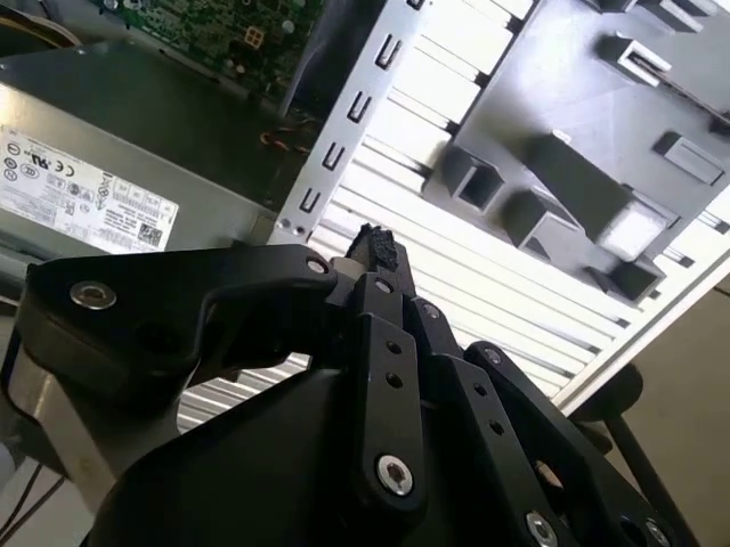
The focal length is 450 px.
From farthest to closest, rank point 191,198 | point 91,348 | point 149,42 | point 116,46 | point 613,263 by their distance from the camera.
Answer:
point 613,263 > point 149,42 > point 116,46 > point 191,198 > point 91,348

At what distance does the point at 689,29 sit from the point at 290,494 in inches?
14.46

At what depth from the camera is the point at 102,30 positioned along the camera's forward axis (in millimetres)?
308

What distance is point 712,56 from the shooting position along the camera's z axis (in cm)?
30.8

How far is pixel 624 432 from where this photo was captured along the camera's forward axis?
1.503 meters

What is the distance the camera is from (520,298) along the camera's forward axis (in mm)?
427

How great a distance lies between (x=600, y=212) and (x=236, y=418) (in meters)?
0.235

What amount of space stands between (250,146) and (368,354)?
0.207m

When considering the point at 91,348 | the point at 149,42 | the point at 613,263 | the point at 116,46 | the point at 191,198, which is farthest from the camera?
the point at 613,263

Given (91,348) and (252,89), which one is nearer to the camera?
(91,348)

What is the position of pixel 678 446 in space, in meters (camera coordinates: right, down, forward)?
(1.289, 0.712, 1.830)

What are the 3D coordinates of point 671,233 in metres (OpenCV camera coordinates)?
(0.262, -0.034, 0.380)

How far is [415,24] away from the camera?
158 millimetres

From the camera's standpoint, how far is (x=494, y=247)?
0.398 m

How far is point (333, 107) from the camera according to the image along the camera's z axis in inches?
6.81

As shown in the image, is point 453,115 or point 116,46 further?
point 453,115

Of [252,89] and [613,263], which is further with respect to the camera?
[613,263]

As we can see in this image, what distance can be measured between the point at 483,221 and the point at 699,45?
0.612ft

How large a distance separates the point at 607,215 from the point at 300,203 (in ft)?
0.527

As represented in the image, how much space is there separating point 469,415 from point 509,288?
1.178 feet

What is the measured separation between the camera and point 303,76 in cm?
18.5

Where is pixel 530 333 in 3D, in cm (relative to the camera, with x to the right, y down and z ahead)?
(16.8, 6.1, 45.1)

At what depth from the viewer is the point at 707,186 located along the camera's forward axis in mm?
357
